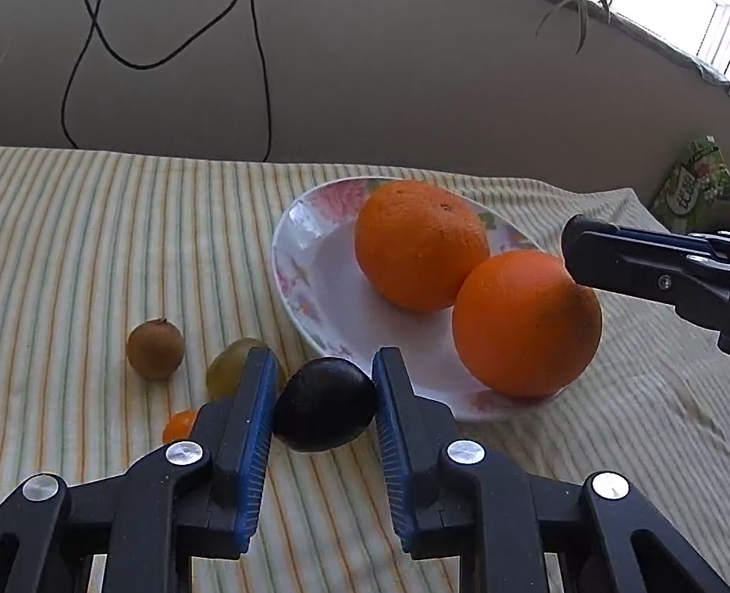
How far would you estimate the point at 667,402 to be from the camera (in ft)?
0.881

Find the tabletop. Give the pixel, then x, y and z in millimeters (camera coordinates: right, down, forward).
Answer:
[38,235], at (-185, -30, 225)

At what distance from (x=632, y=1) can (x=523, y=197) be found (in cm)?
152.4

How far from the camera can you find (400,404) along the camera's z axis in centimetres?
9.5

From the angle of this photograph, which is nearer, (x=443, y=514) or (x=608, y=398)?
(x=443, y=514)

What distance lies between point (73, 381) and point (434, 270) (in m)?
0.174

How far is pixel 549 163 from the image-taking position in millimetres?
680

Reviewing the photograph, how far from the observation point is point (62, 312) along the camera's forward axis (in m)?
0.200

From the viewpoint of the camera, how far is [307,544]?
0.163 meters

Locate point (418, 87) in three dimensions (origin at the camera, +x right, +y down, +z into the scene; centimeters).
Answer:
(6.8, -24.9, 53.4)

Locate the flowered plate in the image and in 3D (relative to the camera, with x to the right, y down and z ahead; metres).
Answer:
[311,258], at (-0.028, -0.020, 0.249)

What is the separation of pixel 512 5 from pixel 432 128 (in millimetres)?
192

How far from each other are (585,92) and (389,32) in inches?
12.71

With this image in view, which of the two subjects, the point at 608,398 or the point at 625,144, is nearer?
the point at 608,398

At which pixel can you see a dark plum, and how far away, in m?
(325, 405), 0.105 m

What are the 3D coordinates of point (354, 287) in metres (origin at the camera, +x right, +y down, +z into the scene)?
(-0.006, -0.005, 0.260)

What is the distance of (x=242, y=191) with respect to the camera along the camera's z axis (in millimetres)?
307

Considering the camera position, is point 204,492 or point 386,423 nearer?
point 204,492

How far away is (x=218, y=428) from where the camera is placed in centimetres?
8.8

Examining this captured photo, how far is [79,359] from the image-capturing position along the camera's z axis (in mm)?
188
